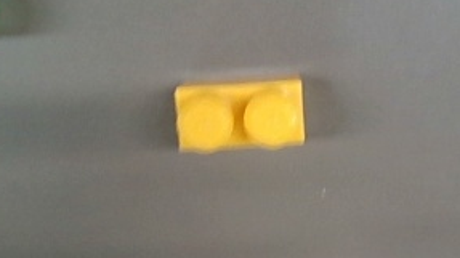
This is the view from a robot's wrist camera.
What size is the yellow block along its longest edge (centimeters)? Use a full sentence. The length of the yellow block is about 6.0 cm.
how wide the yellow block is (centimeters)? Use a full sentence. The yellow block measures 3.1 cm across.
